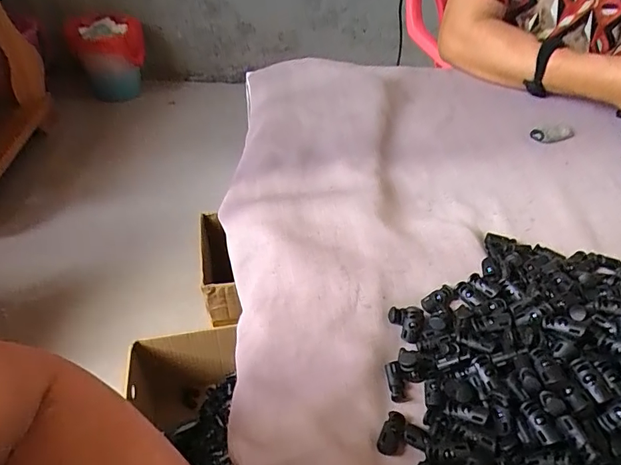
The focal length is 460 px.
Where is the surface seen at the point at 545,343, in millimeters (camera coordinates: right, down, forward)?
(154, 73, 299)

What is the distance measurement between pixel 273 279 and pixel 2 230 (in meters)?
1.018

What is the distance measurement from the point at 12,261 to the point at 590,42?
1242 mm

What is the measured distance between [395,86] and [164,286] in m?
0.674

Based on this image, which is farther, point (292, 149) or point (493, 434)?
point (292, 149)

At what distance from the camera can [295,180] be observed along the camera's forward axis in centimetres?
47.1

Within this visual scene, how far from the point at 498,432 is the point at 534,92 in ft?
1.766

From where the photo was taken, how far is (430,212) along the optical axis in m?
0.460

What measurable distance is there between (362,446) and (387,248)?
6.50 inches

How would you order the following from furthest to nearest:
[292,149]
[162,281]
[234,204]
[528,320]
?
[162,281] > [292,149] > [234,204] > [528,320]

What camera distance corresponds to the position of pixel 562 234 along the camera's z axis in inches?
17.92

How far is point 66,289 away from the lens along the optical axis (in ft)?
3.346

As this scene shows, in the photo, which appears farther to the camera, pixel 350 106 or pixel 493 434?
pixel 350 106

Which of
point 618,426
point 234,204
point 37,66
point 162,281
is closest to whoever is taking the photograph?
point 618,426

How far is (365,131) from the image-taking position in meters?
0.542

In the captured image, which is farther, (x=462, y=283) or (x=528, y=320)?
(x=462, y=283)

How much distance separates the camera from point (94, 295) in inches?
39.55

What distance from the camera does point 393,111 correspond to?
0.585m

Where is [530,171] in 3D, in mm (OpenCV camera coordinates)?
(257, -72, 534)

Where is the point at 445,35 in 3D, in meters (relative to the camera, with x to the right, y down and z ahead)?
(0.204, -0.298, 0.689)

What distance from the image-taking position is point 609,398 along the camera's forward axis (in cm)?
26.9

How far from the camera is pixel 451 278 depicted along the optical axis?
0.378 m

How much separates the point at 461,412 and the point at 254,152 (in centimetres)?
36.8
